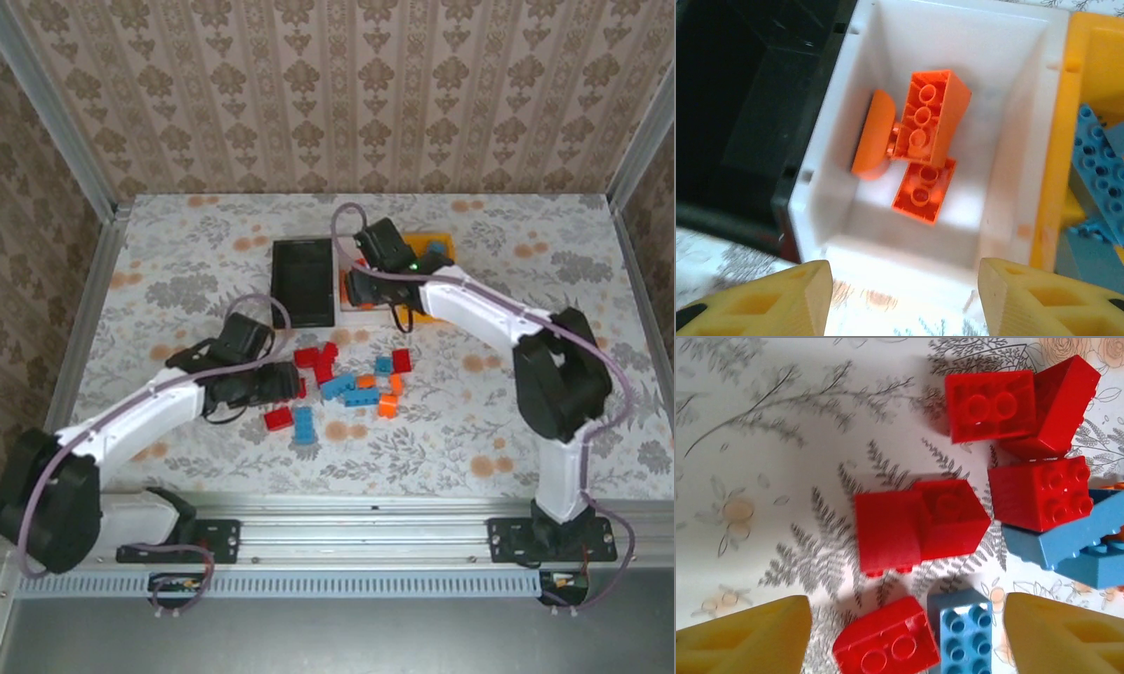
claw alignment to the white bin at (1012, 98) (centimetres):
right by 7.9; up by 3.4
the white bin at (1012, 98) approach depth from fingertips (centimetres):
12.8
